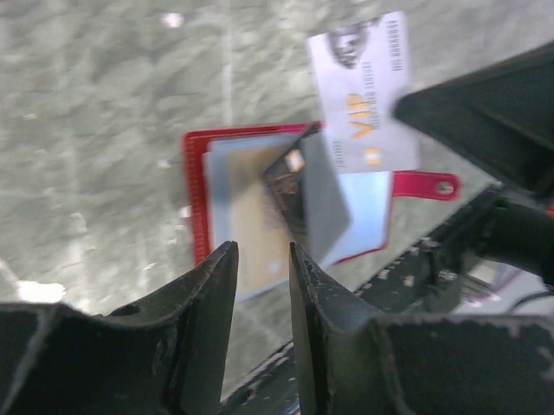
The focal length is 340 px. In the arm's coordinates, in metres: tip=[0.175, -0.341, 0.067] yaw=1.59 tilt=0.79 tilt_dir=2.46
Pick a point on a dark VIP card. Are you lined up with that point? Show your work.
Dark VIP card: at (290, 183)
Spot straight below the gripper: (223, 216)
Offset right in the image ≈ 0.044 m
Offset up in the image ≈ 0.015 m
Image right, in the arm's axes = (cos(yaw), sin(yaw)) = (cos(1.59), sin(1.59)) = (-0.019, 1.000)
Image up, in the arm's axes = (-sin(yaw), cos(yaw)) = (-1.000, -0.019)
Move = offset right × image right + offset up × image up = 0.044 × (-0.019, 1.000) + 0.015 × (-1.000, -0.019) = (-0.016, 0.044) m
Target = tip + move = (0.175, -0.341) + (-0.016, 0.044) = (0.159, -0.297) m
Length of the move = √((-0.016)² + 0.044²) = 0.047 m
Lined up (within 0.02 m)? 0.047 ≥ 0.02, so no
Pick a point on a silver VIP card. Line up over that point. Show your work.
Silver VIP card: at (363, 96)
Spot straight below the gripper: (223, 216)
Offset right in the image ≈ 0.078 m
Offset up in the image ≈ 0.068 m
Image right, in the arm's axes = (cos(yaw), sin(yaw)) = (cos(1.59), sin(1.59)) = (-0.019, 1.000)
Image up, in the arm's axes = (-sin(yaw), cos(yaw)) = (-1.000, -0.019)
Move = offset right × image right + offset up × image up = 0.078 × (-0.019, 1.000) + 0.068 × (-1.000, -0.019) = (-0.069, 0.077) m
Target = tip + move = (0.175, -0.341) + (-0.069, 0.077) = (0.106, -0.264) m
Length of the move = √((-0.069)² + 0.077²) = 0.103 m
Already lined up (within 0.02 m)? 0.103 ≥ 0.02, so no
